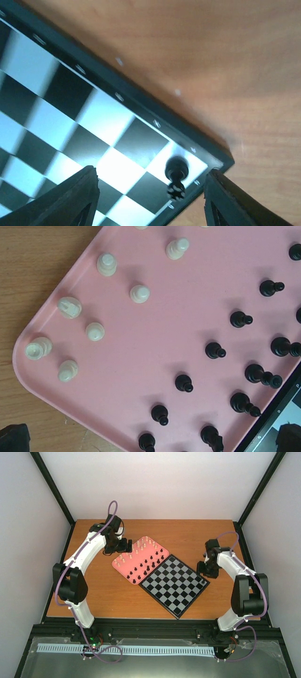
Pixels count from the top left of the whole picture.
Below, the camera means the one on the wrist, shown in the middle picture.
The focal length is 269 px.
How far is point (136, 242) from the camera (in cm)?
23.0
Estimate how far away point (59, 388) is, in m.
0.231
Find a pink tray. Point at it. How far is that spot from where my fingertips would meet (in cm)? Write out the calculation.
Where the fingertips would meet: pixel (153, 441), depth: about 9.5 cm
Pink tray: pixel (167, 336), depth: about 24.5 cm
Ahead = object depth - fingertip depth = 24.5 - 9.5 = 15.0 cm
Right of the fingertips: about 1.4 cm
Down from the fingertips: about -4.2 cm
Total distance = sqrt(ahead^2 + right^2 + down^2) = sqrt(15.0^2 + 1.4^2 + (-4.2)^2) = 15.6 cm
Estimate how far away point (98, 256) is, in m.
0.224
